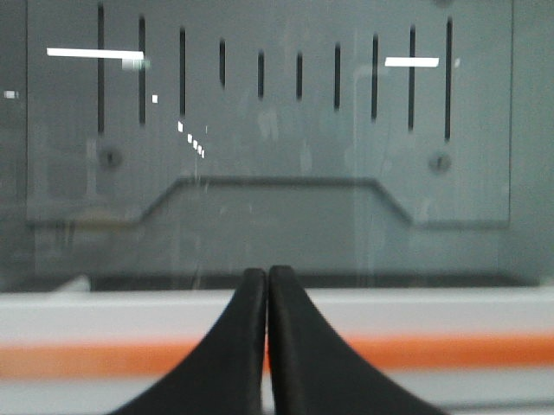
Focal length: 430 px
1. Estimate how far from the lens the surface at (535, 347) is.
~0.410 m.
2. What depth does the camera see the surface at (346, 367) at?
~0.070 m.
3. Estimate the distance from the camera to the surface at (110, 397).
~0.367 m.
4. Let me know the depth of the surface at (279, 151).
~1.112 m.
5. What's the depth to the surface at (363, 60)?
~1.076 m.
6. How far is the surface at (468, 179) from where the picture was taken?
~1.139 m.
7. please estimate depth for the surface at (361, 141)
~1.112 m.
